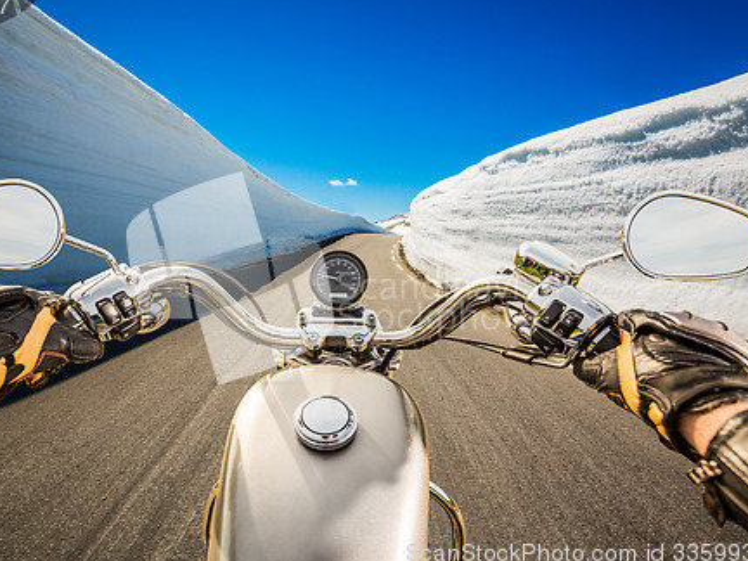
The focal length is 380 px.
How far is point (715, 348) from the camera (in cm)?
28.1
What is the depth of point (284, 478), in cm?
27.3
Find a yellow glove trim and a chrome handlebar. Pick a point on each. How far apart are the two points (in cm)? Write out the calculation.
Yellow glove trim: pixel (26, 348), depth ≈ 32.3 cm
Chrome handlebar: pixel (264, 331), depth ≈ 44.1 cm
Gap in the image plane ≈ 18.0 cm
Depth gap = 44.1 − 32.3 = 11.8 cm
Distance = √(gap in the image plane² + depth gap²) = √(18.0² + 11.8²) = 21.5 cm
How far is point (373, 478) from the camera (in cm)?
27.5
